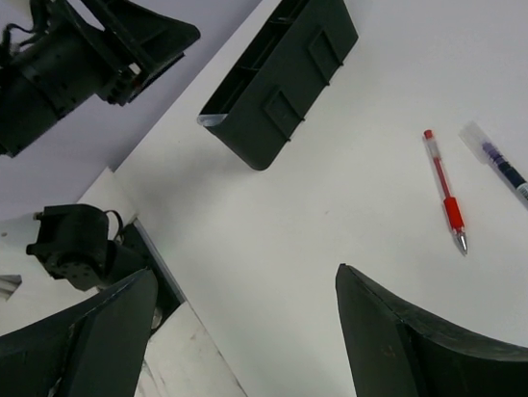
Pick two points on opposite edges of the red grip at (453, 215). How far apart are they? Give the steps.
Physical size ~ 3.1 cm
Endpoints: (448, 197), (458, 229)
Size in pixels = sqrt((458 - 448)**2 + (229 - 197)**2) = 34 px
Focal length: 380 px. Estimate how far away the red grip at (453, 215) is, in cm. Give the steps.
Depth = focal length * physical size / size in pixels = 380 * 3.1 / 34 = 34.6 cm
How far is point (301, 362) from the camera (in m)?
0.36
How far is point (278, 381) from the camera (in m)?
0.36
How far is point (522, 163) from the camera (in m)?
0.32
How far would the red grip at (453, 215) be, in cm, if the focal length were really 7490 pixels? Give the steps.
Depth = focal length * physical size / size in pixels = 7490 * 3.1 / 34 = 682.9 cm
